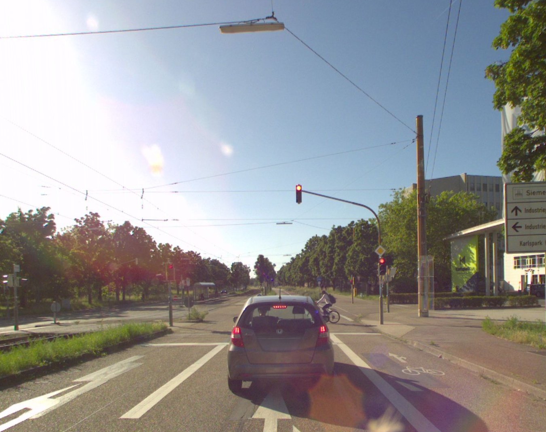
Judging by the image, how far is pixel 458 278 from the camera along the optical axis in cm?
4976

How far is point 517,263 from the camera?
75.3 m

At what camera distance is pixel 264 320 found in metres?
7.27

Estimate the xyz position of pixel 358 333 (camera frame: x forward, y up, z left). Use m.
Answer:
(14.57, -4.46, -3.33)

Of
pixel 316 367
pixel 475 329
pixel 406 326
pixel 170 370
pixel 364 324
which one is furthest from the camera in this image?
pixel 364 324

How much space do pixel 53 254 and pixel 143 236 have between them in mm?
19801

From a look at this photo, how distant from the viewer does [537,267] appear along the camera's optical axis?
70.7 meters

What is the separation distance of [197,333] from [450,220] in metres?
55.1

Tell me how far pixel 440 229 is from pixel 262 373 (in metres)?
51.7

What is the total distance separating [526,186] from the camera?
1019cm

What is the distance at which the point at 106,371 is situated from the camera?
7648mm

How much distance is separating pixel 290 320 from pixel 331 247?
234 feet

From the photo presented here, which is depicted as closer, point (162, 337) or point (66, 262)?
point (162, 337)

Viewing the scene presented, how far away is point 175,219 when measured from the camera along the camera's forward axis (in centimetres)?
2217

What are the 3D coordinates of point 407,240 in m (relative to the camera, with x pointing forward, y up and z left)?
(53.70, -3.51, -18.67)

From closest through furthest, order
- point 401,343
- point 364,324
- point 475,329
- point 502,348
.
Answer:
1. point 502,348
2. point 401,343
3. point 475,329
4. point 364,324

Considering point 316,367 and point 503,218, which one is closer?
point 316,367

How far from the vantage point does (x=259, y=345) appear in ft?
18.4

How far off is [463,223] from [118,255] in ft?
178

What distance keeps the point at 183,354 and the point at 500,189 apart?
9223mm

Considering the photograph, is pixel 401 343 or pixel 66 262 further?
pixel 66 262

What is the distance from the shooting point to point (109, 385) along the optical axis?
20.8ft

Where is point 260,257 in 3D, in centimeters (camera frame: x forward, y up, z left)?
(5639, -612, 173)
